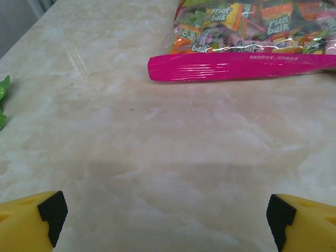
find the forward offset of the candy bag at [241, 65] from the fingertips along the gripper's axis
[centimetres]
11.8 cm
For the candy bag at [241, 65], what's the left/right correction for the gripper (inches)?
2.6 in right
